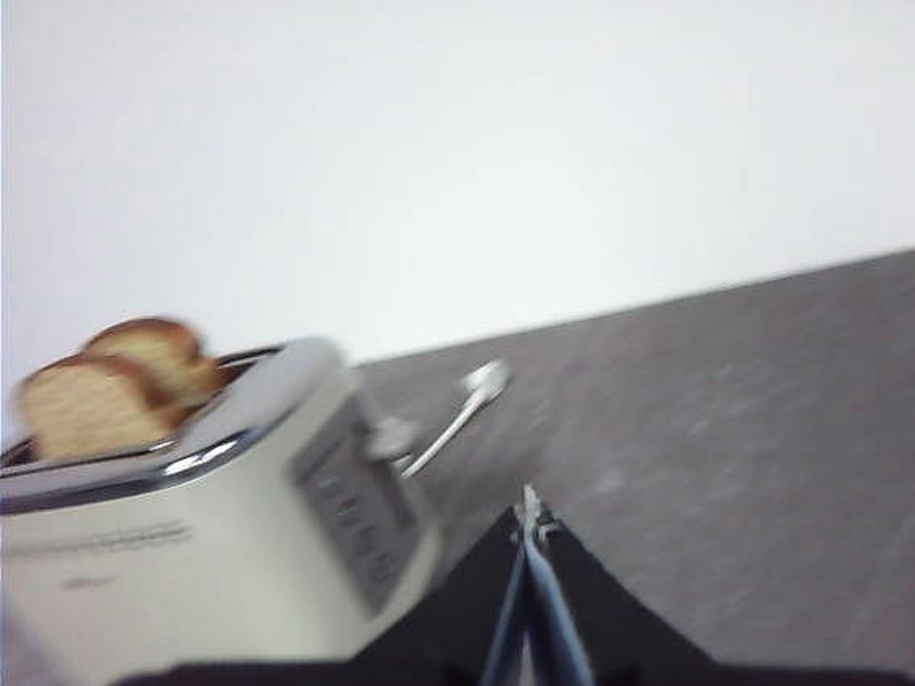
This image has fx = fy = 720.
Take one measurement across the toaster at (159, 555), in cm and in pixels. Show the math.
Physical span ≈ 23.9 cm
Endpoints: (13, 612), (396, 464)
Span in pixels = √((396 − 13)² + (612 − 464)²) = 411 px
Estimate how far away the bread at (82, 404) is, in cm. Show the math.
Physical span ≈ 7.5 cm
Endpoints: (25, 416), (159, 390)
Span in pixels = √((159 − 25)² + (416 − 390)²) = 136 px
Distance = focal length × physical span / span in pixels = 720 × 7.5 / 136 = 39.7 cm
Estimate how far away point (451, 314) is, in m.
0.864
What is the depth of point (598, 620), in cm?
8.9
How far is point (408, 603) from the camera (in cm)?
43.7
